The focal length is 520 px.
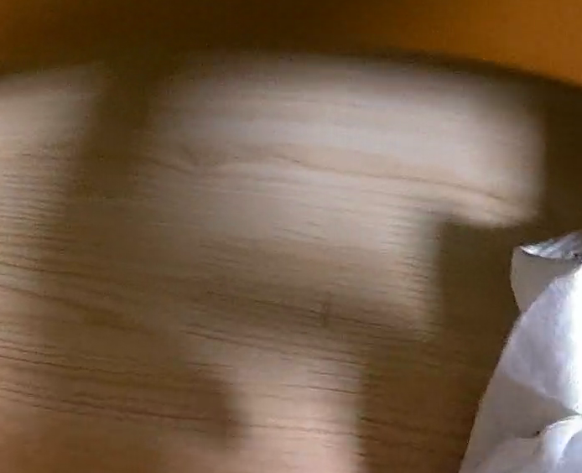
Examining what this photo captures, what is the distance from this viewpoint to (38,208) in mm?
215

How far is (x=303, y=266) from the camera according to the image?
0.592 ft

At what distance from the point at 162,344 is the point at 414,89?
0.455ft

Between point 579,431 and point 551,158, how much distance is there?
0.119 metres

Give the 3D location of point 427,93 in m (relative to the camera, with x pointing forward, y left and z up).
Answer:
(0.204, -0.052, 0.061)

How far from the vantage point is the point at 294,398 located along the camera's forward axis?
162 mm

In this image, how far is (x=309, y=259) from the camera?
0.595ft

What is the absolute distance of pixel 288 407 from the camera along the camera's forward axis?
161 mm

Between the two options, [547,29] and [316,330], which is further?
[316,330]

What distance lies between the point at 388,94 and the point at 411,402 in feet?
0.406

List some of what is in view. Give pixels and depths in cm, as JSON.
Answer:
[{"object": "underwear", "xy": [553, 449], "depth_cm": 9.9}]

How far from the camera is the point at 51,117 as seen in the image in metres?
0.237

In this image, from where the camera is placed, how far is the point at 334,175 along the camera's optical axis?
19.4cm

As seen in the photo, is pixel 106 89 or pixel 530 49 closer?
pixel 530 49

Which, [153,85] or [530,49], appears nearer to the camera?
[530,49]

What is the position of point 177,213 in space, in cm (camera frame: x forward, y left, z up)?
(19.9, 4.4, 1.0)

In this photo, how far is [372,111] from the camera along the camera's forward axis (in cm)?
20.4

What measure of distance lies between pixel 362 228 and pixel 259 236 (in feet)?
0.122
